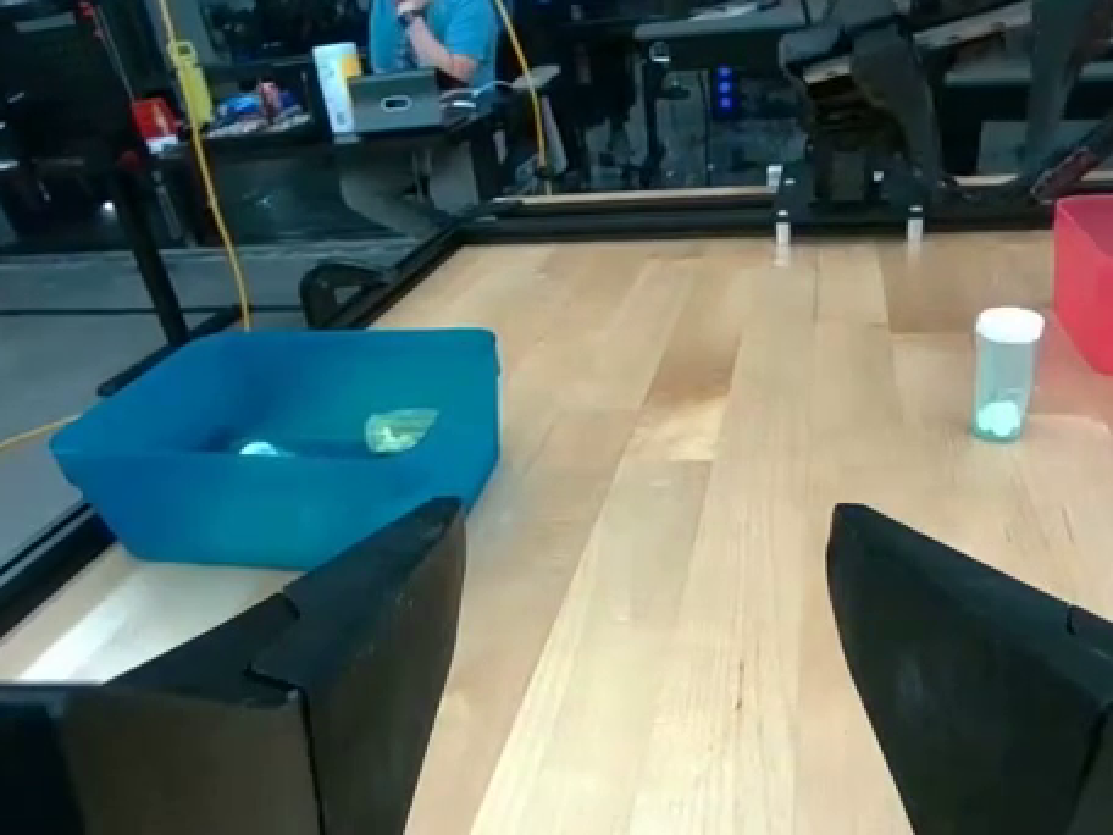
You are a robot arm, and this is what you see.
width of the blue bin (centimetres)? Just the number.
19.7

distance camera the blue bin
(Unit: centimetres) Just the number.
34.1

